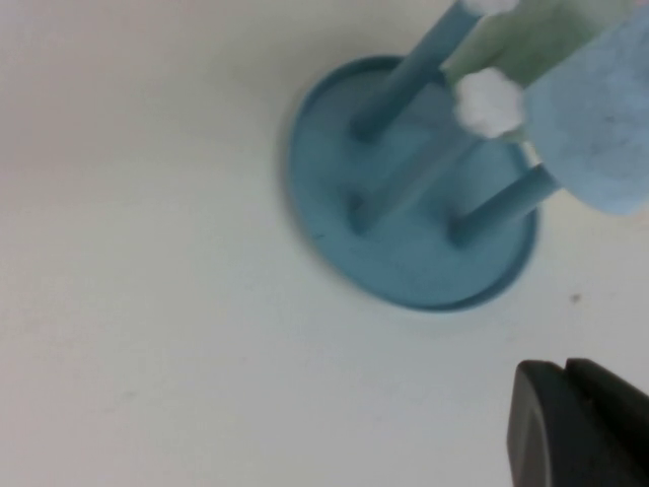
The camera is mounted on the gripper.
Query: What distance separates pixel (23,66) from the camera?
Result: About 0.378 m
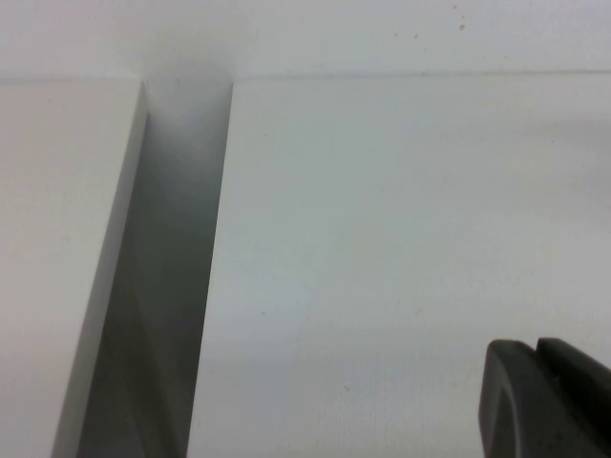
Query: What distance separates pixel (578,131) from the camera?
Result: About 0.501 m
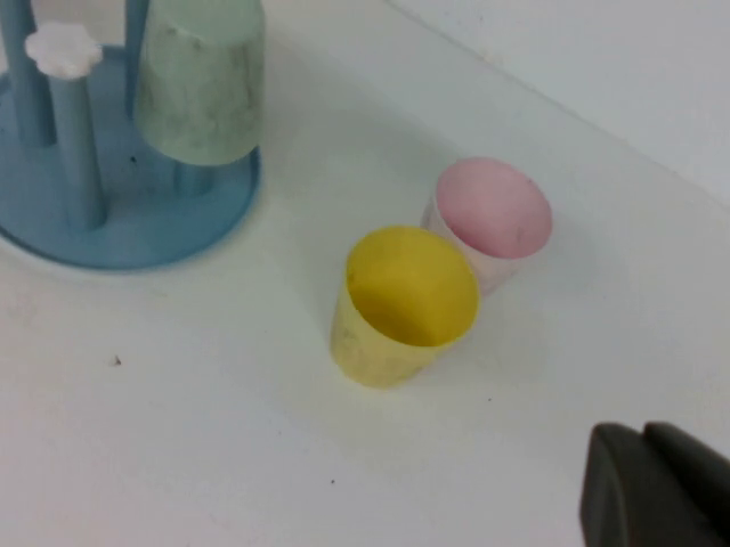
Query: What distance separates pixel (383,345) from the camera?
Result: About 0.351 m
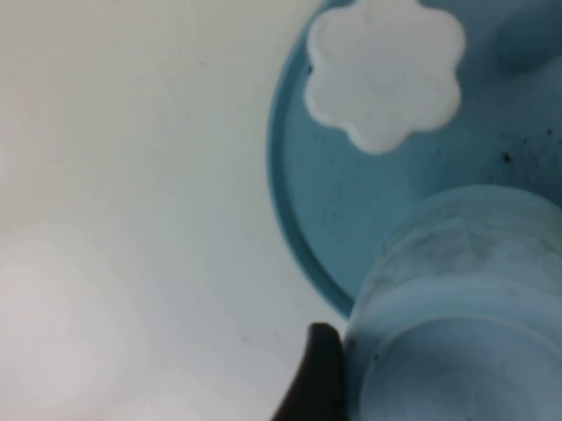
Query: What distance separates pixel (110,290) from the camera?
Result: About 0.273 m
